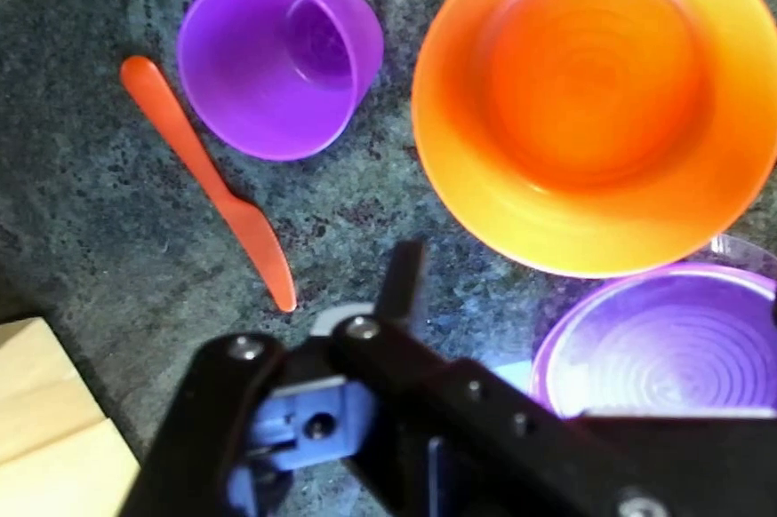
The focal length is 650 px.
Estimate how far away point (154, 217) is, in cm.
40.3
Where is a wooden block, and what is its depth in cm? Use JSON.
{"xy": [10, 429], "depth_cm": 39.6}
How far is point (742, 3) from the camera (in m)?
0.199
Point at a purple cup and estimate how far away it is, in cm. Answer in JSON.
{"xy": [276, 67], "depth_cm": 33.4}
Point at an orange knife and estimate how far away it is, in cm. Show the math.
Pixel: (218, 188)
Edges: (129, 58), (296, 298)
Span in pixels = sqrt((296 - 129)^2 + (298 - 58)^2) = 292 px
Actual span ≈ 16.8 cm
Distance from the camera = focal length * actual span / span in pixels = 650 * 16.8 / 292 = 37.4 cm
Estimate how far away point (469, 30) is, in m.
0.227
